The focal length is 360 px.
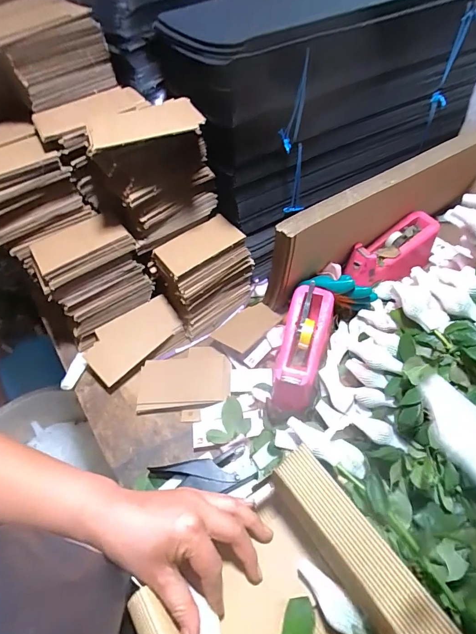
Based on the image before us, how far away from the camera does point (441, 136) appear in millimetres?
692

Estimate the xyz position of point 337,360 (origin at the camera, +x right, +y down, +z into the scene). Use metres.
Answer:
(0.170, 0.074, 0.618)

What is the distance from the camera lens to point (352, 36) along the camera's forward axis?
445 mm

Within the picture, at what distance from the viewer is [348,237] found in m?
0.622

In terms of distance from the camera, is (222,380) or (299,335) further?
(222,380)

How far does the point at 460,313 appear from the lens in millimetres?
500

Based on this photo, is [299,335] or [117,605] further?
[299,335]

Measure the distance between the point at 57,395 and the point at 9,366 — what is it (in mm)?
622

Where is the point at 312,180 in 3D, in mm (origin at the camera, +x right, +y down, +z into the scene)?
(132, -243, 625)

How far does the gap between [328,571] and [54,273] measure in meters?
0.530

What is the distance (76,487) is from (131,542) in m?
0.077

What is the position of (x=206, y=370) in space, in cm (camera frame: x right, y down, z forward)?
(-5.5, 9.3, 65.4)

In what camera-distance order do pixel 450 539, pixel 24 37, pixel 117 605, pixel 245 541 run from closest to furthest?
pixel 117 605 → pixel 245 541 → pixel 450 539 → pixel 24 37

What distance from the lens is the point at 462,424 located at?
9.64 inches

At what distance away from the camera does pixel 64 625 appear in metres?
0.239

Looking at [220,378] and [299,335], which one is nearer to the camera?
[299,335]

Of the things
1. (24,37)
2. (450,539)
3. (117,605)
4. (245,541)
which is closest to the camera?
(117,605)

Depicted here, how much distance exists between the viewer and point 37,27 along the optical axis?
509 mm

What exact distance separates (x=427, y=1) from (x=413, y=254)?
1.255 ft

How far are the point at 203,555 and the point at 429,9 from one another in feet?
2.319

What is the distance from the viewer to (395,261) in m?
0.670

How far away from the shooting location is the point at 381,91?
0.537 m

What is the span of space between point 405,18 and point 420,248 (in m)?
0.367
